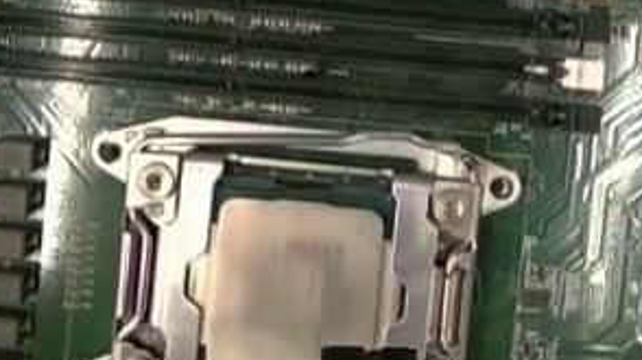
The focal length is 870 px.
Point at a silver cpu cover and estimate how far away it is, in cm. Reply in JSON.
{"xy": [245, 278], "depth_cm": 20.0}
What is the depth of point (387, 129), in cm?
20.6
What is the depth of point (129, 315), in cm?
20.3
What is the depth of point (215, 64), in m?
0.206
